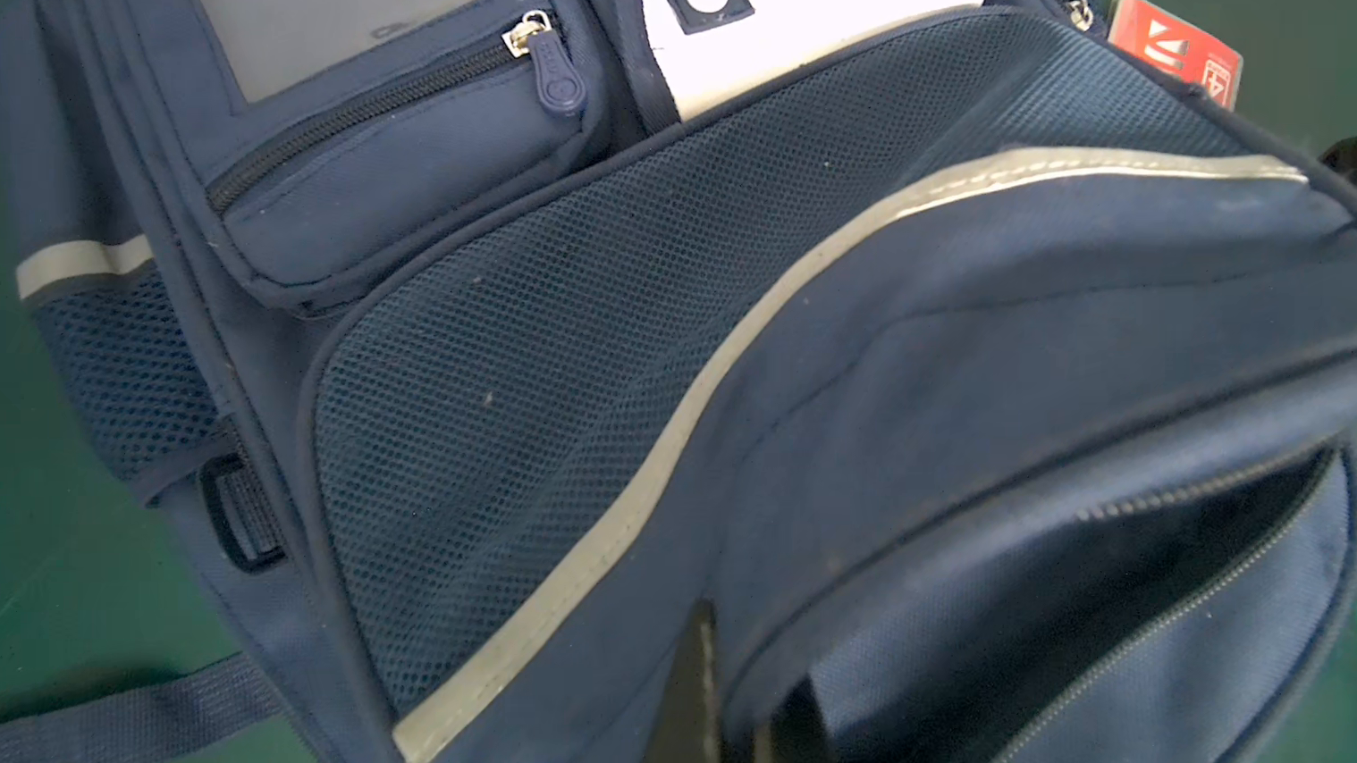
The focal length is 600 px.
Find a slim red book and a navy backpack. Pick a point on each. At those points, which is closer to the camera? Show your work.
Slim red book: at (1180, 51), depth ≈ 32.8 cm
Navy backpack: at (804, 301), depth ≈ 13.2 cm
Compare the depths: 13.2 < 32.8
Closer: navy backpack
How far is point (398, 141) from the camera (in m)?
0.189
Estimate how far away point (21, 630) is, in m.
0.201
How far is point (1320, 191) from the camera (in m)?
0.109
